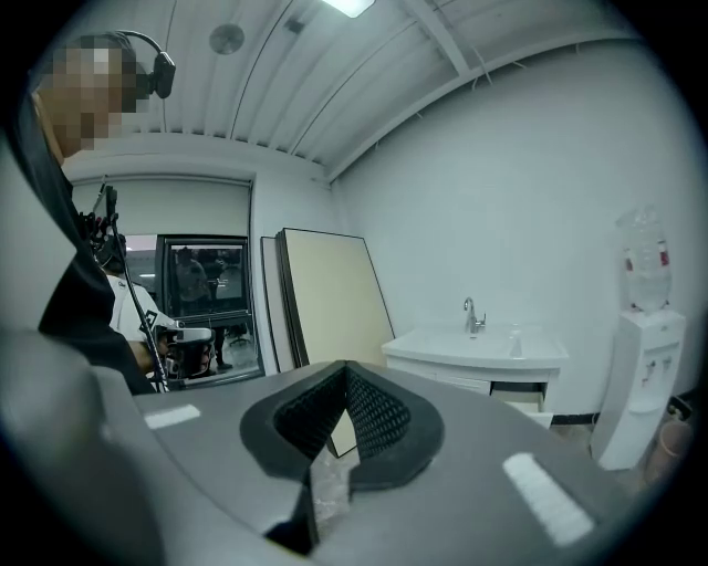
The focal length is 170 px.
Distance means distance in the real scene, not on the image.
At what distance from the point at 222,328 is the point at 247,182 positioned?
5.514 ft

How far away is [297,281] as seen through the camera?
1.224 metres

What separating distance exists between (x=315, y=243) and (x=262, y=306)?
0.758 metres

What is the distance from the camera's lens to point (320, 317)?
4.035 feet

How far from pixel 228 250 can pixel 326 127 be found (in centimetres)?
170.0

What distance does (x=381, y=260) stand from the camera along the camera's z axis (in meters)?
1.725

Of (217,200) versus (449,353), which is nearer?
(449,353)

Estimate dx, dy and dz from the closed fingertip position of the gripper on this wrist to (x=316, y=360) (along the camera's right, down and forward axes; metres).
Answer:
(-0.234, 0.513, 0.984)

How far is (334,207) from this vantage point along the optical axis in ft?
7.218

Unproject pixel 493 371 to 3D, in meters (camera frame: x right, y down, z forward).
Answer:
(0.685, 0.442, 0.598)

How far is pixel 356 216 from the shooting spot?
1960 millimetres

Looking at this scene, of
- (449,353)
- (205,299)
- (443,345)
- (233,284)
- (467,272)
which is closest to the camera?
(449,353)

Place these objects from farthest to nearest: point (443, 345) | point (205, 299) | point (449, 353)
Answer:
point (205, 299)
point (443, 345)
point (449, 353)

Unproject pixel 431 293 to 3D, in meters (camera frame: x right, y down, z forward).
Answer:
(0.681, 0.112, 1.331)

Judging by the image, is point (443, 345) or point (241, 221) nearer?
point (443, 345)

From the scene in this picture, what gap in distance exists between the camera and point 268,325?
1396 millimetres

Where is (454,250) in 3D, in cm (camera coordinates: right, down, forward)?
(79.9, -23.3, 117.2)

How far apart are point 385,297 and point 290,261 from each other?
1.002 m

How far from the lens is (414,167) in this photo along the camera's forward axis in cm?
135.0

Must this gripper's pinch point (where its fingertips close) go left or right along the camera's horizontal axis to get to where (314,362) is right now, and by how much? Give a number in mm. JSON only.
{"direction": "left", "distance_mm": 248}

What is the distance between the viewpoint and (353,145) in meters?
1.640

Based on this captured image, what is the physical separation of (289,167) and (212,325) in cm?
199.0

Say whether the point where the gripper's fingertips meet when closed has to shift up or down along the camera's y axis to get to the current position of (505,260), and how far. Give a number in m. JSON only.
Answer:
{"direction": "up", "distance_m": 0.189}

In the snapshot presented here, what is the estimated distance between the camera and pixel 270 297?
1.384 m

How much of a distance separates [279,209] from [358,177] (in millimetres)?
1042

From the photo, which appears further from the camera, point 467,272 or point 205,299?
point 205,299

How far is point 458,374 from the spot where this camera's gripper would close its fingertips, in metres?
0.962
